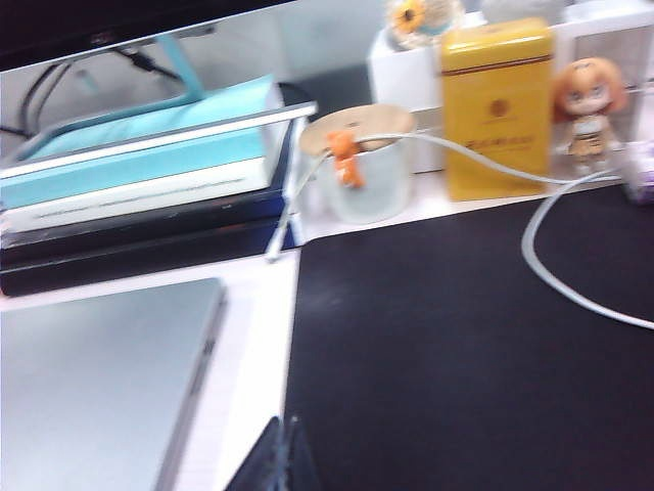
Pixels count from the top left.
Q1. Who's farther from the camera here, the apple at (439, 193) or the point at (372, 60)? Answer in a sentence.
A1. I can't tell, because I don't see any apple.

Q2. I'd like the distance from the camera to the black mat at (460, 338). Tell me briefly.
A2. Approximately 28.6 centimetres.

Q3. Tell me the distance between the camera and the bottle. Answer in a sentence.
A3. I don't see the bottle anywhere in the frame.

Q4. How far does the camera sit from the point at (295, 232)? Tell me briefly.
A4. Looks like 41.0 centimetres.

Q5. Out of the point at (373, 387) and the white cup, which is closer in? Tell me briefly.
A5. The point at (373, 387), I think.

